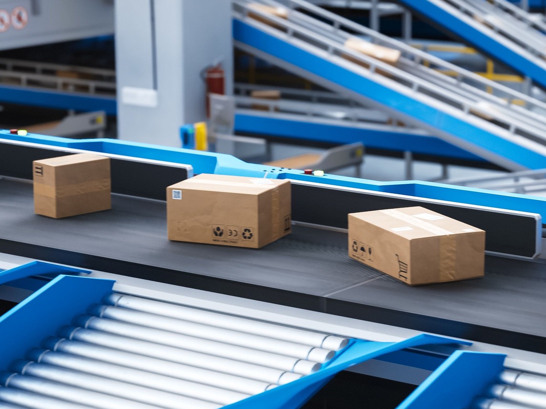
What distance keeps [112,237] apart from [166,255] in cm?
33

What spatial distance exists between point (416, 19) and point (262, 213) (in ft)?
45.8

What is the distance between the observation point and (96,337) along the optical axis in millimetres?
3485

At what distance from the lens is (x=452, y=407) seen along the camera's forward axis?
2885mm

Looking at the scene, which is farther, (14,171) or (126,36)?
(126,36)

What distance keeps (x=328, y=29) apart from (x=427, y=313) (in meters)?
7.83

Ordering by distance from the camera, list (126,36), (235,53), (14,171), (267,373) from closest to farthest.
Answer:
(267,373), (14,171), (126,36), (235,53)

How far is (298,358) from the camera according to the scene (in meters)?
3.13

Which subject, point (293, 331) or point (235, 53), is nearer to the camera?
point (293, 331)

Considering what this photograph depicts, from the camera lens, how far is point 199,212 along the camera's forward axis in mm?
3879

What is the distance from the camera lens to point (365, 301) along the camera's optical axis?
10.5 feet

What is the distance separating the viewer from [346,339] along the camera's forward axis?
10.3 ft

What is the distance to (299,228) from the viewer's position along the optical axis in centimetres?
415

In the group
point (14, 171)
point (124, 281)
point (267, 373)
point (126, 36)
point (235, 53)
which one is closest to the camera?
point (267, 373)

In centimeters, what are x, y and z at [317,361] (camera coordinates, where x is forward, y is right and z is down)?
(309, 14, 49)

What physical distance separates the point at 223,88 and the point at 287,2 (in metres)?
3.21

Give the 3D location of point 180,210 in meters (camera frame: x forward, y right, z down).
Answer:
(3.90, -0.36, 0.02)

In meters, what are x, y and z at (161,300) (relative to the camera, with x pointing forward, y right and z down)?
(3.56, -0.40, 0.34)

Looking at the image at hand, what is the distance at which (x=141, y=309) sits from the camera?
11.6ft

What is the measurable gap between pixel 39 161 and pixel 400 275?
168 cm

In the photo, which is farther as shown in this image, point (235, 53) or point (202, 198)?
point (235, 53)

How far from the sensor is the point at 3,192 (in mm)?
4735

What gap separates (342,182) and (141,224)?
0.86 metres
